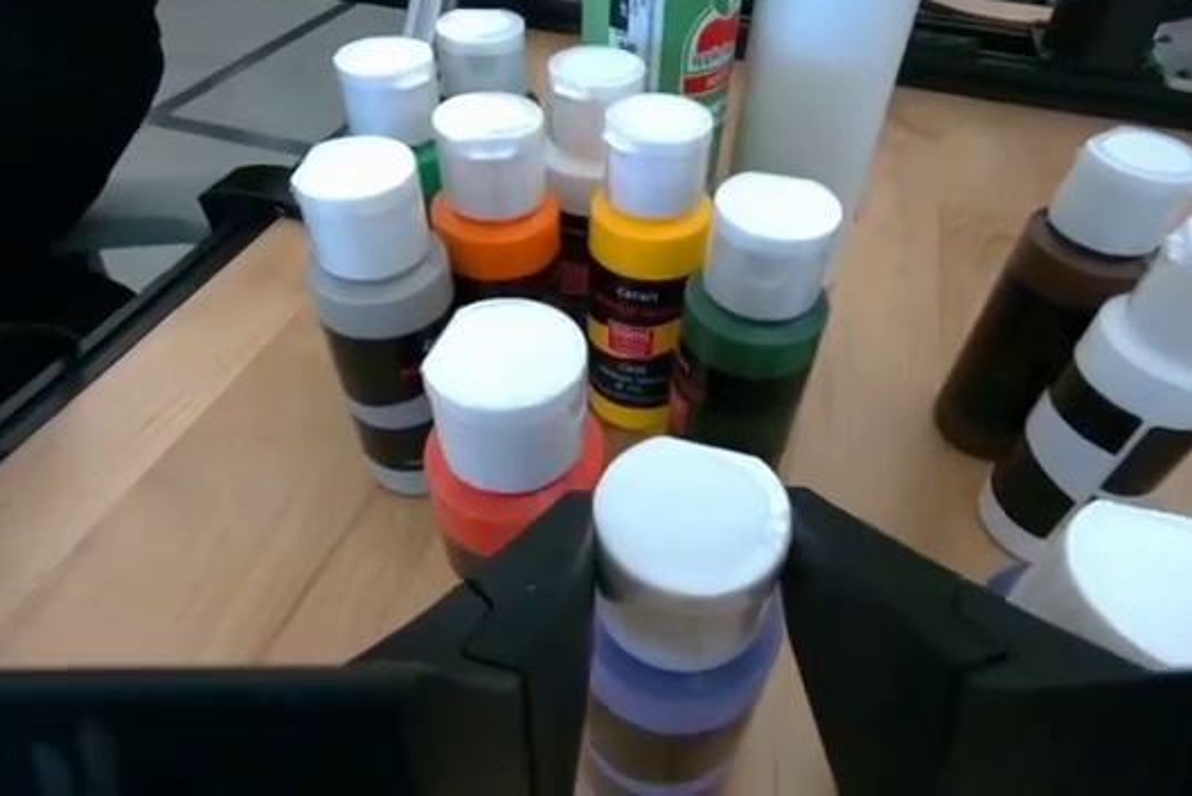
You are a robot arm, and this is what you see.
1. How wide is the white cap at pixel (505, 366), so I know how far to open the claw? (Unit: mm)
Just about 25 mm.
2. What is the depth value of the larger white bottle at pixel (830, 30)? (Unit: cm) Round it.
Roughly 21 cm.
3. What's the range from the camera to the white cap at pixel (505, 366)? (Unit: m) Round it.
Around 0.12 m.
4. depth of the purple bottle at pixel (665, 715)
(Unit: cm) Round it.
Roughly 11 cm from the viewpoint.
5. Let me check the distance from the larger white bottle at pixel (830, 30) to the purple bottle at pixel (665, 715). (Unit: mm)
They're about 196 mm apart.
